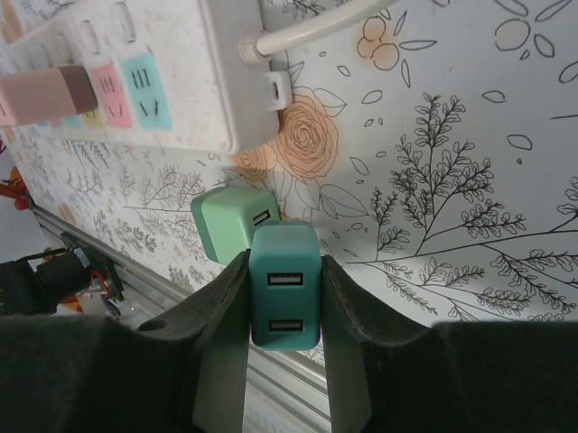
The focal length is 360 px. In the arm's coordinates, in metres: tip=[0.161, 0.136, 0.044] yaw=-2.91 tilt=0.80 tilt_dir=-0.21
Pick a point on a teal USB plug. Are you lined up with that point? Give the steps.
Teal USB plug: at (285, 256)
Where the gripper would land if lowered vertically: (333, 229)
Offset right in the image ≈ 0.013 m (measured parallel to the ground, though from here the point appears left of the landing spot)
Offset up in the image ≈ 0.017 m (measured parallel to the ground, though from here the point appears below the landing spot)
Image right, in the arm's axes = (cos(yaw), sin(yaw)) = (cos(-2.91), sin(-2.91)) = (-0.973, -0.230)
Image up, in the arm's axes = (-sin(yaw), cos(yaw)) = (0.230, -0.973)
Move = offset right × image right + offset up × image up = 0.013 × (-0.973, -0.230) + 0.017 × (0.230, -0.973) = (-0.009, -0.020) m
New position = tip + move = (0.161, 0.136) + (-0.009, -0.020) = (0.152, 0.116) m
Length of the move = √((-0.009)² + (-0.020)²) = 0.022 m
Lined up (within 0.02 m)? 0.022 ≥ 0.02, so no
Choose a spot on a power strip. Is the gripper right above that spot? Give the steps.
Power strip: at (173, 85)
Where the gripper would land if lowered vertically: (333, 229)
Offset right in the image ≈ -0.067 m
Offset up in the image ≈ 0.062 m
Image right, in the arm's axes = (cos(yaw), sin(yaw)) = (cos(-2.91), sin(-2.91)) = (-0.973, -0.230)
Image up, in the arm's axes = (-sin(yaw), cos(yaw)) = (0.230, -0.973)
Move = offset right × image right + offset up × image up = -0.067 × (-0.973, -0.230) + 0.062 × (0.230, -0.973) = (0.079, -0.045) m
New position = tip + move = (0.161, 0.136) + (0.079, -0.045) = (0.240, 0.091) m
Length of the move = √(0.079² + (-0.045)²) = 0.091 m
Lined up (within 0.02 m)? 0.091 ≥ 0.02, so no
